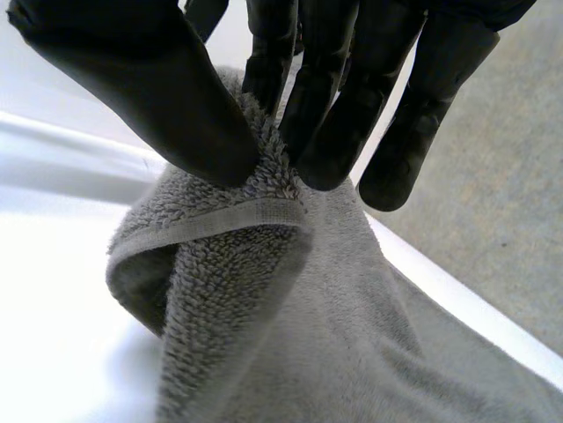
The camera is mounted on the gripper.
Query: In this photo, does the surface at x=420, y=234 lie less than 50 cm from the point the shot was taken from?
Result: No
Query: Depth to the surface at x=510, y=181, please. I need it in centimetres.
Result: I'd estimate 60.8 cm.
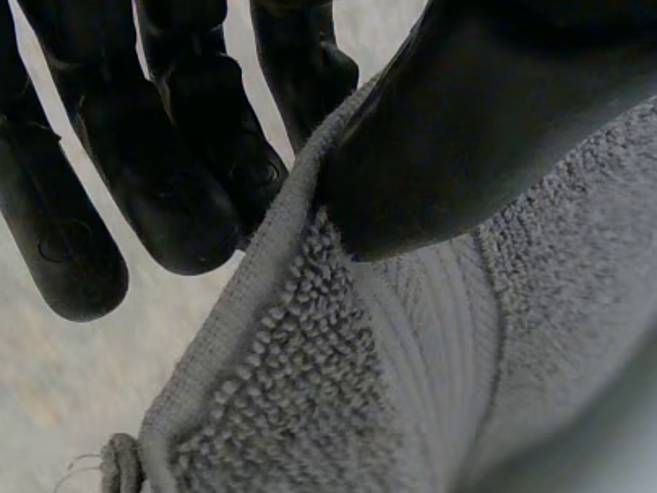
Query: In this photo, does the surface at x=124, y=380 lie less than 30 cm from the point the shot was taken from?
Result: No
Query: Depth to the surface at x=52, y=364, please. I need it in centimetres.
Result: I'd estimate 55.4 cm.
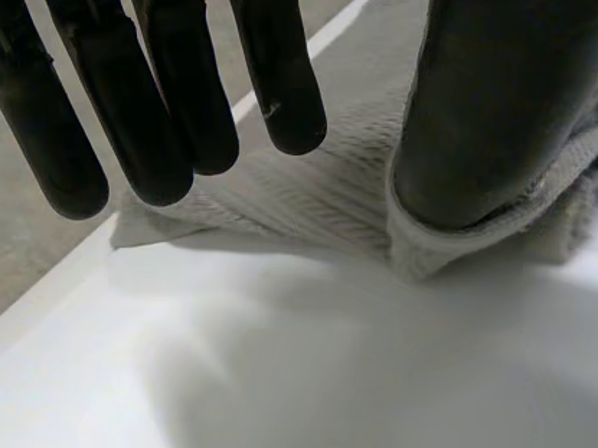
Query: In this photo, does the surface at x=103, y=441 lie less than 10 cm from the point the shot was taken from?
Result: No
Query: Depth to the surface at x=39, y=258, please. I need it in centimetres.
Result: I'd estimate 53.1 cm.
